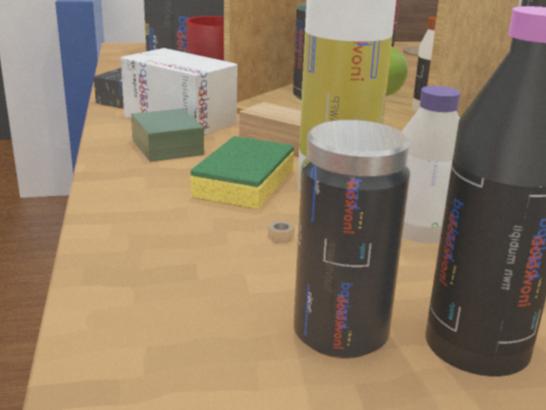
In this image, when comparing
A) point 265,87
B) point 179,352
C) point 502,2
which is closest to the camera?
point 179,352

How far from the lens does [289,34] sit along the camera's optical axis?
0.917 meters

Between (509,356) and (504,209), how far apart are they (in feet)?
0.317

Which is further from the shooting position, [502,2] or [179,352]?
[502,2]

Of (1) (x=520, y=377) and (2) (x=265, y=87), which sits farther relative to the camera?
(2) (x=265, y=87)

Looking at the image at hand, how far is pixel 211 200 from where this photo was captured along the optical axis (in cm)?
59.9

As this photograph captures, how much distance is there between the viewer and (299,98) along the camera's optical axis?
88.2cm

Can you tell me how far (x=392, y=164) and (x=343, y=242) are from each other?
2.00 inches

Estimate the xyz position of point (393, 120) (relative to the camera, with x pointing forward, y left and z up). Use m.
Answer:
(0.815, -0.151, 0.106)

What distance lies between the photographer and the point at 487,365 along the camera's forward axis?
0.388m

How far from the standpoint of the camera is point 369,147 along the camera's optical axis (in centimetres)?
34.9

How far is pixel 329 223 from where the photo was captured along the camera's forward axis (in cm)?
36.1

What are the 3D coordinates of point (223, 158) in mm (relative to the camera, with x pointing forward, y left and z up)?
(623, 47, 44)

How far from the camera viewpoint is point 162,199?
60.3 cm

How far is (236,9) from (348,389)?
1.840ft

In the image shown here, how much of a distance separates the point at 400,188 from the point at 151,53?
1.748 feet

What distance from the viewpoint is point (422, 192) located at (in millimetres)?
524

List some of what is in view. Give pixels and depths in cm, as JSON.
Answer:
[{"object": "jar", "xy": [349, 236], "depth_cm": 36.0}, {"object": "nut", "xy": [281, 232], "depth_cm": 52.9}, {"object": "block", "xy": [167, 134], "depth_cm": 67.9}, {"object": "box", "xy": [181, 87], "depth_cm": 74.2}]
